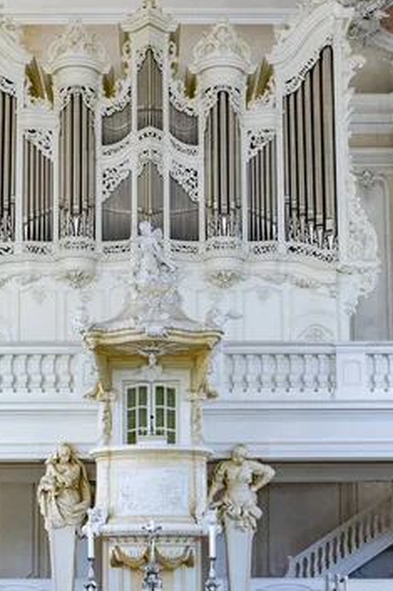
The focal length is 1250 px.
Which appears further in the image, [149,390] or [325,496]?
[325,496]

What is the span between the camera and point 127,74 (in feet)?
50.7

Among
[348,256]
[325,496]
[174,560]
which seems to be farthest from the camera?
[325,496]

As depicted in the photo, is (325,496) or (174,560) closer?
(174,560)

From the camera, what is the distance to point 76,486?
12.6 m

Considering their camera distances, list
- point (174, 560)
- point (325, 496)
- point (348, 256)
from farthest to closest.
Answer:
point (325, 496) > point (348, 256) > point (174, 560)

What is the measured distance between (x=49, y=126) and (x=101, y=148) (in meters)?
0.69

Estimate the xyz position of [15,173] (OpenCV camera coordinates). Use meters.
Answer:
(-2.14, -1.45, 14.82)

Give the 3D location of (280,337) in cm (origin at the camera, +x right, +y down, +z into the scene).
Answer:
(98, 49, 1473)

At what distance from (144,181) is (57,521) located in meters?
4.27

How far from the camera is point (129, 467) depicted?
1092 cm

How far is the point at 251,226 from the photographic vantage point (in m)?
14.8

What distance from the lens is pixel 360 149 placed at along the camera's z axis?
18.6 m

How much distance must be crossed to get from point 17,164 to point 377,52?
6.30 m

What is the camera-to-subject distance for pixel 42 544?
664 inches

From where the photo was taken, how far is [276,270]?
48.3ft

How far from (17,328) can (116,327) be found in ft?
12.9

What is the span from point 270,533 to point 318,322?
153 inches

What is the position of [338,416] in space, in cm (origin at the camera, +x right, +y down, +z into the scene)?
(147, 124, 1294)

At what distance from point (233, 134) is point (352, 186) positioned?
1.55 meters

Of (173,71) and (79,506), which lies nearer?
(79,506)

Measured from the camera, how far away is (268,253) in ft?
48.1

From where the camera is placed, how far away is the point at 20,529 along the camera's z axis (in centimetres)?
1689
